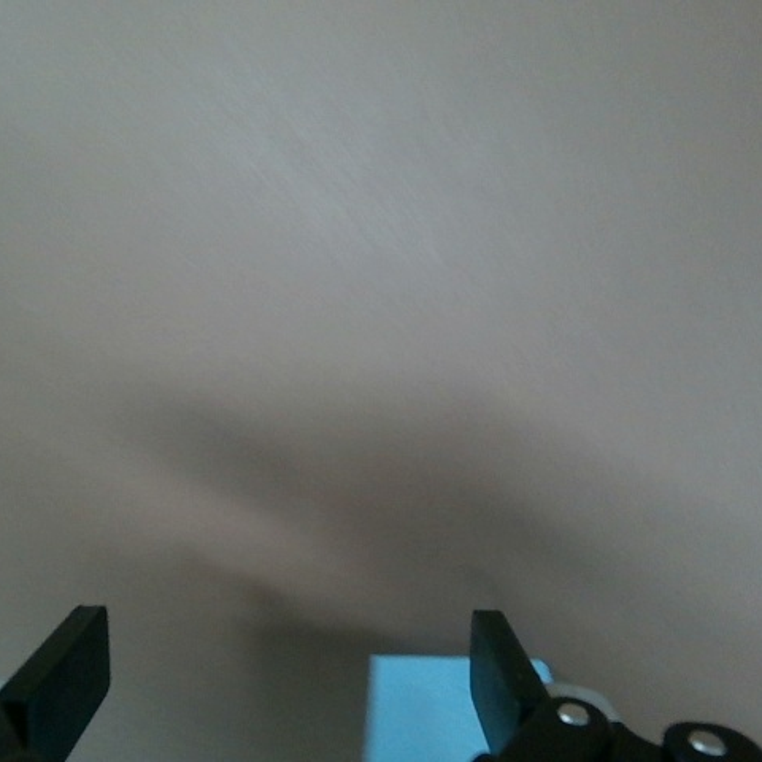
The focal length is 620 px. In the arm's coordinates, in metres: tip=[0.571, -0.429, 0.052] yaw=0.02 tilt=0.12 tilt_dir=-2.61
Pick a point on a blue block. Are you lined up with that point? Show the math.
Blue block: at (429, 716)
Where the gripper would land: (320, 532)
Offset right in the image ≈ 0.039 m
Offset up in the image ≈ -0.058 m
Image right, in the arm's axes = (cos(yaw), sin(yaw)) = (cos(0.02), sin(0.02)) = (1.000, 0.020)
Image up, in the arm's axes = (-sin(yaw), cos(yaw)) = (-0.020, 1.000)
Move = offset right × image right + offset up × image up = 0.039 × (1.000, 0.020) + (-0.058) × (-0.020, 1.000) = (0.040, -0.057) m
Target = tip + move = (0.571, -0.429) + (0.040, -0.057) = (0.611, -0.486) m
Length of the move = √(0.040² + (-0.057)²) = 0.070 m
Lined up (within 0.02 m)? 0.070 ≥ 0.02, so no
